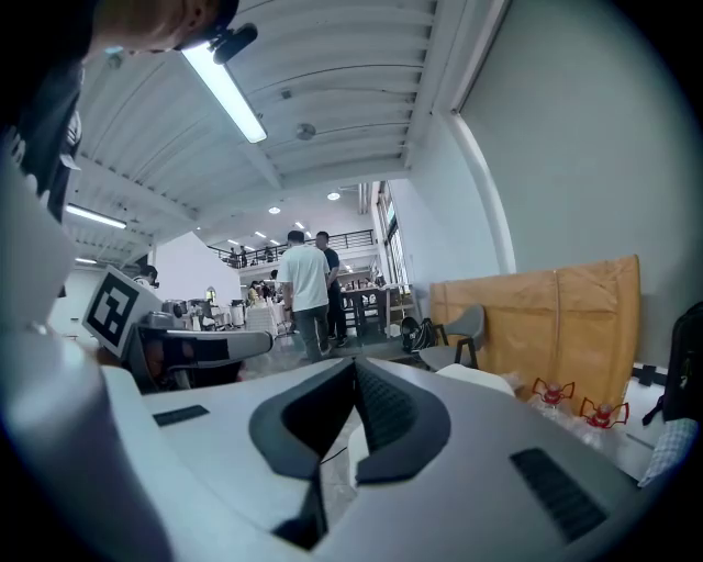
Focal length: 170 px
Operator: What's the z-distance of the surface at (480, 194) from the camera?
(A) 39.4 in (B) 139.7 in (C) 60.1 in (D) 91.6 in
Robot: A
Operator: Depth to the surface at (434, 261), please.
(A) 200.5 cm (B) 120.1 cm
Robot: A
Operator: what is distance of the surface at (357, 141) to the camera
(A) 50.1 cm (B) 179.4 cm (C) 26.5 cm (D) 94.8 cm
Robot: B
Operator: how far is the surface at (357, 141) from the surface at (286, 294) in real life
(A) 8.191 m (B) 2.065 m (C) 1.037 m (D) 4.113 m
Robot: B
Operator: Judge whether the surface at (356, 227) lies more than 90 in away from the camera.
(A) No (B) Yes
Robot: B
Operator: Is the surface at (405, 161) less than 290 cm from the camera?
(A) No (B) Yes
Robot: B
